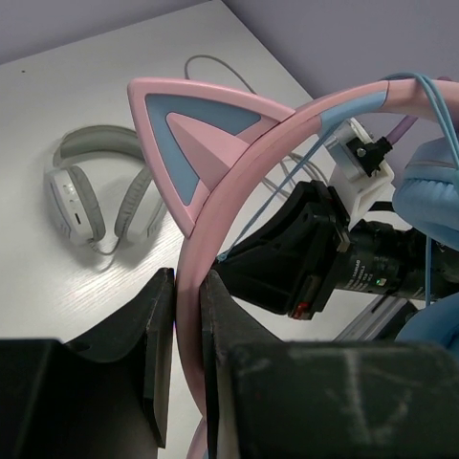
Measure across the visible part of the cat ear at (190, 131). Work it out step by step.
Actual size ~ 3.9 cm
Edges: (132, 82), (231, 166)
Size in the image = sqrt((231 - 132)**2 + (166 - 82)**2) = 130 px
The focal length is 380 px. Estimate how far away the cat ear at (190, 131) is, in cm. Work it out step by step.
Distance from the camera = focal length * actual size / size in the image = 380 * 3.9 / 130 = 11.4 cm
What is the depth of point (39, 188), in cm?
56.3
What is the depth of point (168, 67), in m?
0.728
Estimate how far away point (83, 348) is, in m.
0.071
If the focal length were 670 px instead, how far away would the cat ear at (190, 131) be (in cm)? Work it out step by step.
Distance from the camera = focal length * actual size / size in the image = 670 * 3.9 / 130 = 20.1 cm
